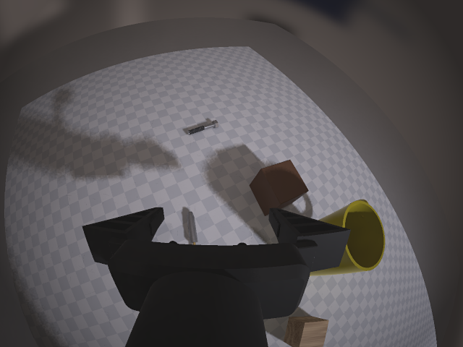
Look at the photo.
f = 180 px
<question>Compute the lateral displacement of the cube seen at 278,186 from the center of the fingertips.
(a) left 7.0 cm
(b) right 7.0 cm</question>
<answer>(b)</answer>
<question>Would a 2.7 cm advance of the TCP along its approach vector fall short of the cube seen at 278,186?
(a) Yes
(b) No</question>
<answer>(a)</answer>
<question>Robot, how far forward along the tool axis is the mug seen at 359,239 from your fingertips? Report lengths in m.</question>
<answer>0.010 m</answer>
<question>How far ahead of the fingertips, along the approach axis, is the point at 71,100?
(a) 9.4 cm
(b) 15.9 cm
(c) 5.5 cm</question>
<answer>(b)</answer>
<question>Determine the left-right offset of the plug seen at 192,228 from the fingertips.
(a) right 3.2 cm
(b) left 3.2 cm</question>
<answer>(b)</answer>
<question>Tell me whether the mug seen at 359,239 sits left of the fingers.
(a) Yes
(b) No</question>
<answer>(b)</answer>
